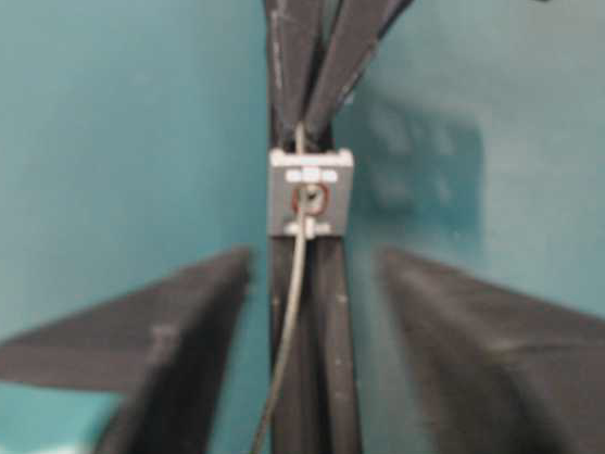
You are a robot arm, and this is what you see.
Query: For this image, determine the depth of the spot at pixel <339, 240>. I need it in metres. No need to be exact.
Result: 0.18
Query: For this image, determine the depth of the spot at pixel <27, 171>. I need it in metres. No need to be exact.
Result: 0.24
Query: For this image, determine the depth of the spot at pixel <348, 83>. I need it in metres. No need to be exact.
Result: 0.18
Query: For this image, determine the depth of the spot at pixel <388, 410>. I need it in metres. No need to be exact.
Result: 0.19
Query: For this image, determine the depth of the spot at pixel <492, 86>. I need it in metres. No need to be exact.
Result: 0.29
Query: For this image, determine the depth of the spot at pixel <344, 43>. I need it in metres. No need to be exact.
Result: 0.18
